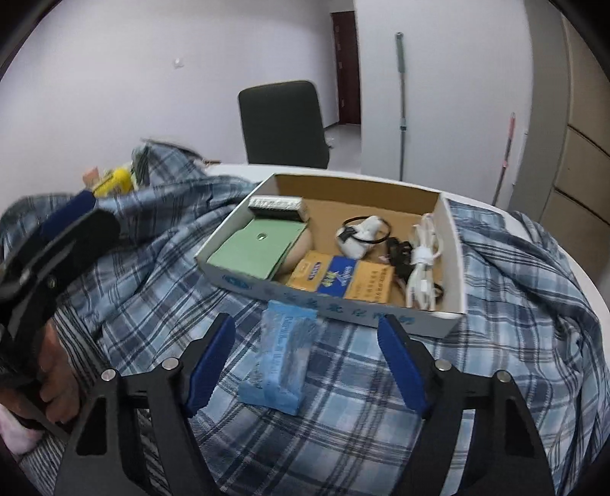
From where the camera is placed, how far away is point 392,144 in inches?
45.52

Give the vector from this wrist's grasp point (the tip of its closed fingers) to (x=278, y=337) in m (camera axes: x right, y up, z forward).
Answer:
(-0.018, -0.018, 0.019)

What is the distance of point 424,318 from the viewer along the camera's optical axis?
152 mm

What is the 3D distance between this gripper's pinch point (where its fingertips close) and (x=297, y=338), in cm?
3.7

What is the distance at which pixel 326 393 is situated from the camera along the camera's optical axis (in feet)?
0.495

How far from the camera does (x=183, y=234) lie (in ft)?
0.894

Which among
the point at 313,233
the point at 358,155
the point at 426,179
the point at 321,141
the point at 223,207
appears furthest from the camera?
the point at 358,155

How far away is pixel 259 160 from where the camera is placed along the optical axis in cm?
107.3

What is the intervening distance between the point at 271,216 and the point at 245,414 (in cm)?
21.0

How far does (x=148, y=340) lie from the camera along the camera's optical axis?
18.8 centimetres

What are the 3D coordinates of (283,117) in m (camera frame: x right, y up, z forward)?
(-0.090, 0.600, 0.899)

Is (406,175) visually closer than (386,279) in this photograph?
No

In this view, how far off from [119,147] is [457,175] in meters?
2.079

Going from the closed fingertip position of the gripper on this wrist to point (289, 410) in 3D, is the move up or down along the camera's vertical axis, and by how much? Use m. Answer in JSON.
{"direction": "down", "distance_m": 0.065}

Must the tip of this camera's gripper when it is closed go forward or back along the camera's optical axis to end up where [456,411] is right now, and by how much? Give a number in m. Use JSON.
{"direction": "back", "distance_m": 0.083}

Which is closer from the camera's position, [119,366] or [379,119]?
[119,366]

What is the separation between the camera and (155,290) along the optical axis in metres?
0.232

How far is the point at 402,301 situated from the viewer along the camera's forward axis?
19.9 centimetres

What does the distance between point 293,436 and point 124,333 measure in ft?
0.652

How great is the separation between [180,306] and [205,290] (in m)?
0.033

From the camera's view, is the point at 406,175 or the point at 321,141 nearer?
the point at 321,141

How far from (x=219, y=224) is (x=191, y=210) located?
0.049 metres

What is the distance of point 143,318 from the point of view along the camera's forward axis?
207 mm

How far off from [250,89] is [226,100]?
1.214 meters

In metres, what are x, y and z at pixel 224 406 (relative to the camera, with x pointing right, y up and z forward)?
(-0.060, -0.114, 0.142)

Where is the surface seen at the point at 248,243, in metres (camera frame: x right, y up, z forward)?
(-0.057, 0.012, 0.239)

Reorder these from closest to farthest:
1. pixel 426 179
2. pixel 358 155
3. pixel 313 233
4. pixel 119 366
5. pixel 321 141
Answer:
1. pixel 119 366
2. pixel 313 233
3. pixel 321 141
4. pixel 426 179
5. pixel 358 155
